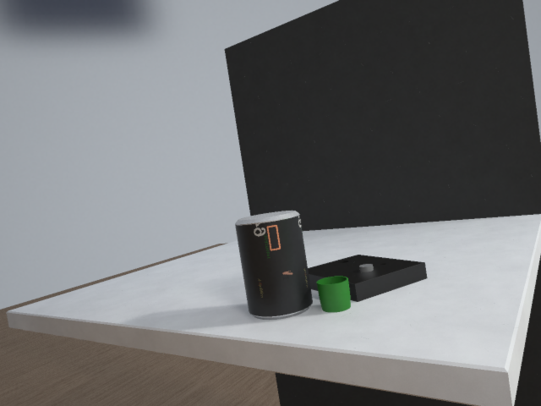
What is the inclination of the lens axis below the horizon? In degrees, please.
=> About 2 deg.
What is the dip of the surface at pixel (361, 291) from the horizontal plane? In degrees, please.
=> About 90 deg.
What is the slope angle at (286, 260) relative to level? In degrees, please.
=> About 90 deg.
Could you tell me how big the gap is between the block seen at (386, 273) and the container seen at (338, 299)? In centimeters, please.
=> About 0.9 cm.
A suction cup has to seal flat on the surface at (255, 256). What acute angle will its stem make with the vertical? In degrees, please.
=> About 90 deg.
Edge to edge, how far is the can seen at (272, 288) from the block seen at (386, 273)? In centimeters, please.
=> About 3.2 cm.
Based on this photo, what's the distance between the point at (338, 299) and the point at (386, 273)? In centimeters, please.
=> About 8.3 cm.
